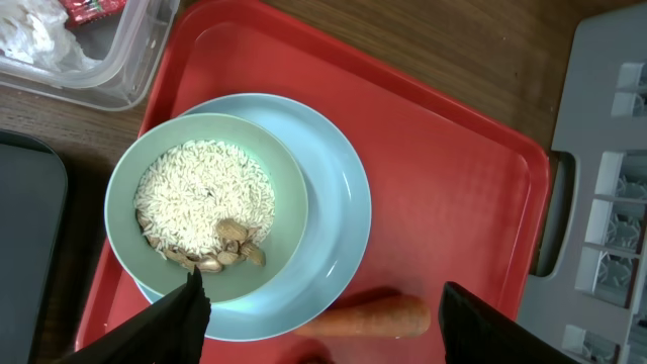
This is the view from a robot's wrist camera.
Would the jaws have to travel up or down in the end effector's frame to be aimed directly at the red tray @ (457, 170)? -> down
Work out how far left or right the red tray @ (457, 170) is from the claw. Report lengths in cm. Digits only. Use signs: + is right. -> 13.7
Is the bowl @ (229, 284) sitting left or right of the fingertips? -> left
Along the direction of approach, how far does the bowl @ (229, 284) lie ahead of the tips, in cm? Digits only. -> 9.6
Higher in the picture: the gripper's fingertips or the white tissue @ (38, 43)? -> the white tissue @ (38, 43)
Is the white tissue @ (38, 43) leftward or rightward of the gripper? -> left
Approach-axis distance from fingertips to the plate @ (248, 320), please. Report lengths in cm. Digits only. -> 11.2
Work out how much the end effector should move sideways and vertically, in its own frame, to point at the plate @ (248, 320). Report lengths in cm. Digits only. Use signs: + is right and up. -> -5.9, -13.7
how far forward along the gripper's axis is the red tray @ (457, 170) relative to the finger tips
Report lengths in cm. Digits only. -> 23.7
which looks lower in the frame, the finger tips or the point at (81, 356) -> the point at (81, 356)
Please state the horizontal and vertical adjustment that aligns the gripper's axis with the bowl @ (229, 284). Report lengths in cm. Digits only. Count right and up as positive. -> -6.2, -8.5
